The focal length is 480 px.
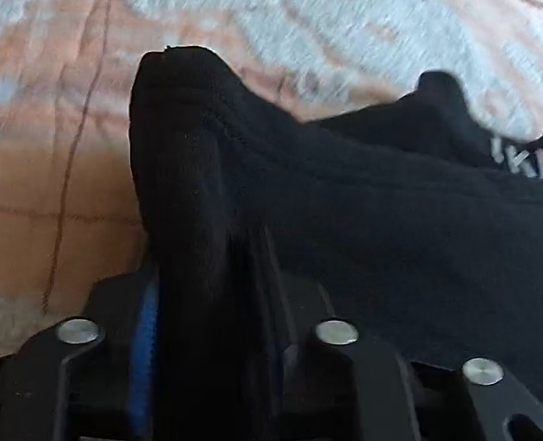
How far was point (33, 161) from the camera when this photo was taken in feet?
0.449

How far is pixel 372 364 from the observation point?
0.074m

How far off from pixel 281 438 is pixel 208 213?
59mm

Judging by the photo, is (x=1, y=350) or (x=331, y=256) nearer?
(x=1, y=350)

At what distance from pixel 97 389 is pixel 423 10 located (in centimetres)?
36.4

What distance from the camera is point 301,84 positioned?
0.215 m

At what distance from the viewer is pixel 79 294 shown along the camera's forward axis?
0.124m

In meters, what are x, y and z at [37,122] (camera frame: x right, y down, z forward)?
(-0.077, -0.031, 0.144)

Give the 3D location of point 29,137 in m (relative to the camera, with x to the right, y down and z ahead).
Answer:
(-0.078, -0.025, 0.140)

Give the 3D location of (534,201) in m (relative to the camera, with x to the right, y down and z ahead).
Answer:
(0.126, -0.003, 0.206)

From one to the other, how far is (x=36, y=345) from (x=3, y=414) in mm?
17

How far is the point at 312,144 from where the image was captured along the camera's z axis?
0.147 metres

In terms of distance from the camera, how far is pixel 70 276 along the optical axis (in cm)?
12.5

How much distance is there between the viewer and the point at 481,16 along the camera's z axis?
0.407 m

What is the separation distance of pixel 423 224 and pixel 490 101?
0.184 metres

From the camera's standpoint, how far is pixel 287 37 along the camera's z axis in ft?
0.780

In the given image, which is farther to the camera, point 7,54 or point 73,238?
point 7,54

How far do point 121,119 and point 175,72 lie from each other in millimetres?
51

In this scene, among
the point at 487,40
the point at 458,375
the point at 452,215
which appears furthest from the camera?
the point at 487,40

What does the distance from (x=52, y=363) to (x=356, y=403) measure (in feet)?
0.152

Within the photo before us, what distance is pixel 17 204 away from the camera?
0.127 meters

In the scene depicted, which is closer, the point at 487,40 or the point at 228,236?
the point at 228,236

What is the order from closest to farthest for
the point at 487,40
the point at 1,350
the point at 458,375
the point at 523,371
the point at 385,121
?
the point at 458,375
the point at 1,350
the point at 523,371
the point at 385,121
the point at 487,40
